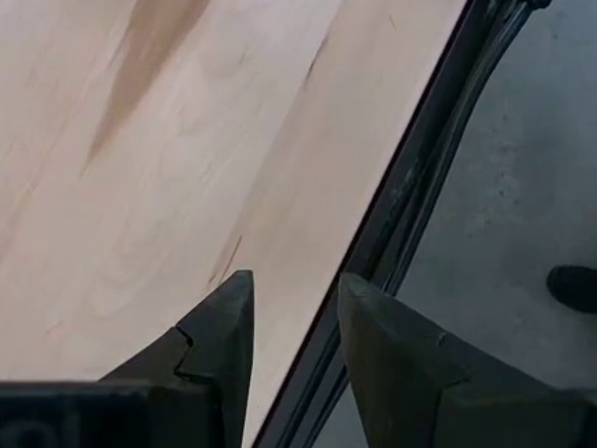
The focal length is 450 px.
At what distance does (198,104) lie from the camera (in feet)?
0.643

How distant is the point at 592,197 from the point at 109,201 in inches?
47.66

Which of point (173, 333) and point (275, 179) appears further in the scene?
point (275, 179)

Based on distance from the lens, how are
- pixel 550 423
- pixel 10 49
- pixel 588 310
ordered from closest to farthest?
pixel 550 423 < pixel 10 49 < pixel 588 310

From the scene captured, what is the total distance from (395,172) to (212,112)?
8.7cm

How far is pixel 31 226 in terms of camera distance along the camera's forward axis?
190 millimetres

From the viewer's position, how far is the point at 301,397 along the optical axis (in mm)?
209

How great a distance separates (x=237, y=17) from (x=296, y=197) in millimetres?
84

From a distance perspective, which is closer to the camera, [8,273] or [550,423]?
[550,423]

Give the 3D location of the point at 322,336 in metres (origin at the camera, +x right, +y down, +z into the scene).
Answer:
(0.011, 0.052, 0.208)

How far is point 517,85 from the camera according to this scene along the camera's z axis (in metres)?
1.092

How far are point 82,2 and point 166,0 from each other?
37 mm

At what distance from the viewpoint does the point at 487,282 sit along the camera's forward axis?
3.610 ft

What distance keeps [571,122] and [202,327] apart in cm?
125.2

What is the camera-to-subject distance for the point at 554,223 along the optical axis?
43.75 inches

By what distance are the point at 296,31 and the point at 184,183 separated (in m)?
0.085

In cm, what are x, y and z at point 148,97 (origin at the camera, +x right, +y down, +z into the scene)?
(-6.7, -5.6, 19.4)

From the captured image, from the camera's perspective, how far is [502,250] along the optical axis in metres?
1.102

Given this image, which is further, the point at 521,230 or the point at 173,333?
the point at 521,230

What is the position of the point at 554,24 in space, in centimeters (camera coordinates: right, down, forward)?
(60.3, -47.2, 109.4)

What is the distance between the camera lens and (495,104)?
1090 millimetres

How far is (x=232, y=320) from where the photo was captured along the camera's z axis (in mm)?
77

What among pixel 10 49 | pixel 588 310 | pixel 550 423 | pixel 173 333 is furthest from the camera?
pixel 588 310
